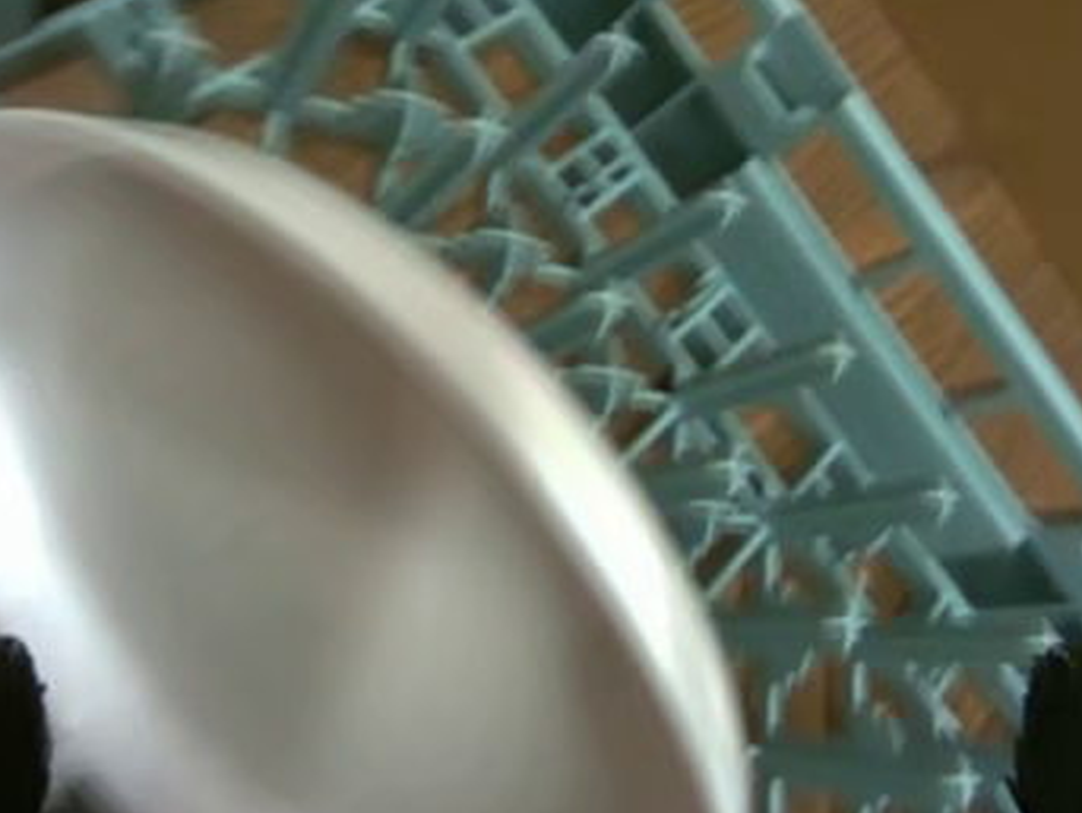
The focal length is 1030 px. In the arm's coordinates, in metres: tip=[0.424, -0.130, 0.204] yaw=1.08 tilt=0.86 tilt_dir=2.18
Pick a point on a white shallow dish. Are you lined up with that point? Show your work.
White shallow dish: at (295, 520)
Spot straight below the gripper: (241, 673)
Offset right in the picture ≈ -0.002 m
Offset up in the picture ≈ 0.024 m
Picture right, in the arm's axes = (cos(yaw), sin(yaw)) = (cos(1.08), sin(1.08)) = (0.471, 0.882)
Picture up, in the arm's axes = (-sin(yaw), cos(yaw)) = (-0.882, 0.471)
Move = offset right × picture right + offset up × picture up = -0.002 × (0.471, 0.882) + 0.024 × (-0.882, 0.471) = (-0.022, 0.010) m
Goal = tip + move = (0.424, -0.130) + (-0.022, 0.010) = (0.402, -0.120) m
Length of the move = √((-0.022)² + 0.010²) = 0.024 m
Lined up (within 0.02 m)? 0.024 ≥ 0.02, so no
